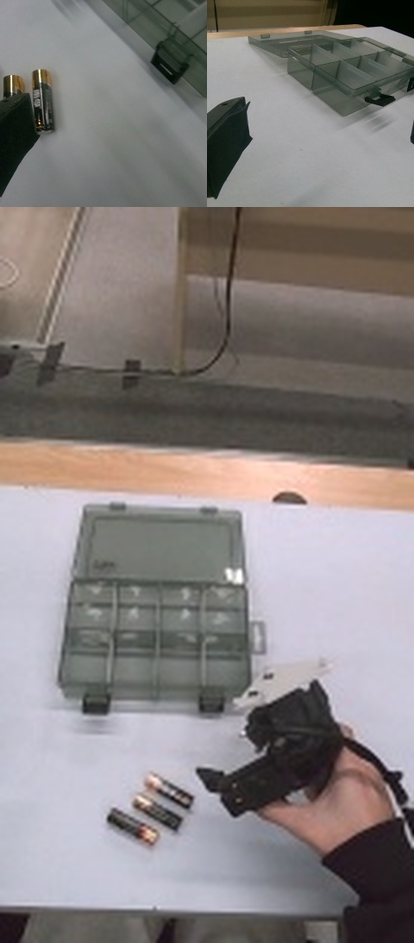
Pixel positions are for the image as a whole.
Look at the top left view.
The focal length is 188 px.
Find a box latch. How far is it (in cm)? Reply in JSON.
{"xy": [169, 62], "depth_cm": 13.2}
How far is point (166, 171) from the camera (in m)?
0.127
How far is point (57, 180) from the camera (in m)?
0.129
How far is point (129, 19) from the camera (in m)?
0.156
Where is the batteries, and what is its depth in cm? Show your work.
Pixel: (41, 99)
Endpoints: (40, 69), (45, 131)
Size in the image = sqrt((45 - 40)^2 + (131 - 69)^2) = 62 px
Actual size: about 4.8 cm
Distance from the camera = focal length * actual size / size in the image = 188 * 4.8 / 62 = 14.6 cm
